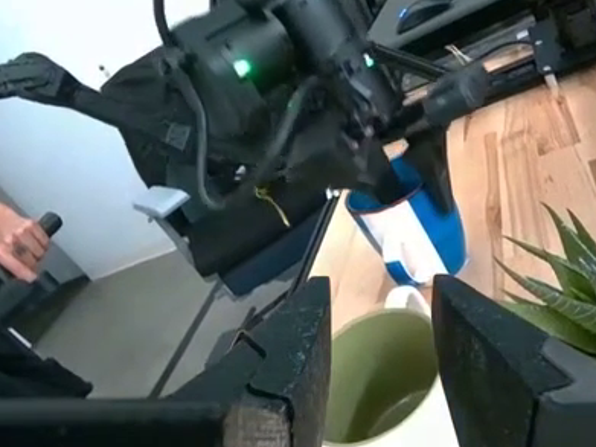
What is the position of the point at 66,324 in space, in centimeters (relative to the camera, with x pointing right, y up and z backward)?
(-159.6, -69.5, -356.0)

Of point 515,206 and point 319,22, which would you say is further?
point 515,206

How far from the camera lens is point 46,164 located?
318.1 cm

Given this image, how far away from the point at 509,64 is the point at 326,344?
0.746m

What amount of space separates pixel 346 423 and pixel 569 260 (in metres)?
0.179

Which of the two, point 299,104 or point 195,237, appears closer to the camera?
point 299,104

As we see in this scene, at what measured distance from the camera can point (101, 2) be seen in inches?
99.86

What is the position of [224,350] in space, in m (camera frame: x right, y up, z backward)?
(-0.064, -0.112, -0.447)

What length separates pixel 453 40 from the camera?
973mm

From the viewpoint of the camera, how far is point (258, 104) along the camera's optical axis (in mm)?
323

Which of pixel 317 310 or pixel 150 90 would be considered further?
pixel 150 90

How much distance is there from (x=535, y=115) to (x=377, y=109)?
335 mm

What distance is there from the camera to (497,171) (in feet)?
1.742

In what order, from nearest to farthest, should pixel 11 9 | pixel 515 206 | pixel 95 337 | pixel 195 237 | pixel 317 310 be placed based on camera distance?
pixel 317 310
pixel 515 206
pixel 195 237
pixel 11 9
pixel 95 337

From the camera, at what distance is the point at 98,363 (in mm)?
2798

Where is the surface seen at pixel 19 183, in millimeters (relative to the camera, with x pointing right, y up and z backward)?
(-1777, 256, -3290)

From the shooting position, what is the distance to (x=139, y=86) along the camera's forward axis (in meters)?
1.591

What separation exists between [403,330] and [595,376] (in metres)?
0.264

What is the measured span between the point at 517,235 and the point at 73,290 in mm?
4144

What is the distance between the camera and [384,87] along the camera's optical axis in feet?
1.157

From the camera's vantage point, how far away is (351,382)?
1.093 feet

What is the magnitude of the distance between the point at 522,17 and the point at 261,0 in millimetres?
780

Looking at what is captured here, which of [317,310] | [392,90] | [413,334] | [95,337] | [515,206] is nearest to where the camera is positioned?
[317,310]
